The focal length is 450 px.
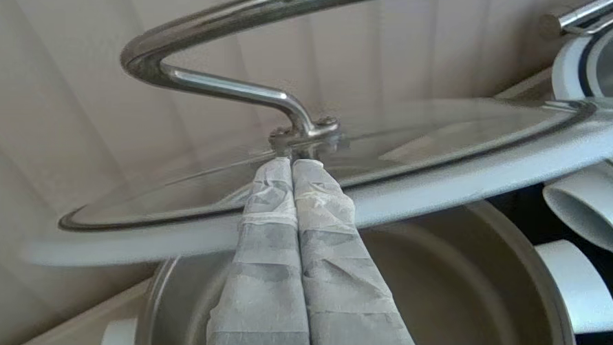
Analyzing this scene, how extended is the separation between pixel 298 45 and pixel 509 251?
26.4cm

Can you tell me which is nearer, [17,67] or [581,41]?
[17,67]

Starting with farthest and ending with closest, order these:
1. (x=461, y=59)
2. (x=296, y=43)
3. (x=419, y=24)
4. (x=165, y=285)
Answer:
1. (x=461, y=59)
2. (x=419, y=24)
3. (x=296, y=43)
4. (x=165, y=285)

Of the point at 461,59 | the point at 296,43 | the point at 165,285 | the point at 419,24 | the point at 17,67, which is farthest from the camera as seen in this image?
the point at 461,59

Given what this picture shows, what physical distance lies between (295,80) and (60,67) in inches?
8.93

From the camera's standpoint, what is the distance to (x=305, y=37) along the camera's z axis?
1.460 ft

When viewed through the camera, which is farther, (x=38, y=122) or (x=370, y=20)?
(x=370, y=20)

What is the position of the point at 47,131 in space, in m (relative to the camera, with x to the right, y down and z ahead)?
(-0.220, -0.035, 0.357)

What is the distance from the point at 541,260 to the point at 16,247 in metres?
0.46

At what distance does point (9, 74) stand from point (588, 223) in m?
0.50

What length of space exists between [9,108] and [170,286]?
20.1 centimetres

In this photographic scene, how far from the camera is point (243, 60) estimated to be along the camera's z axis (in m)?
0.42

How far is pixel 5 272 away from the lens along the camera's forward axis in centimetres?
41.0

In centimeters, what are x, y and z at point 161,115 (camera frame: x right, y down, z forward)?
(-13.7, -5.4, 41.0)

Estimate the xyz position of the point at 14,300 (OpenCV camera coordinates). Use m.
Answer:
(-0.313, 0.136, 0.435)

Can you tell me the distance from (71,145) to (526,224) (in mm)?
480

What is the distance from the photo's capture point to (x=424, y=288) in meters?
0.46

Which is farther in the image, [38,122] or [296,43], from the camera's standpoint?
[296,43]

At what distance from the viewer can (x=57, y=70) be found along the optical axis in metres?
0.34

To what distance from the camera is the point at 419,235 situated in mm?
470

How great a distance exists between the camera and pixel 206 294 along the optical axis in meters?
0.45

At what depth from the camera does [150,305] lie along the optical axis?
1.221 ft

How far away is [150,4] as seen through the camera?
1.138 ft
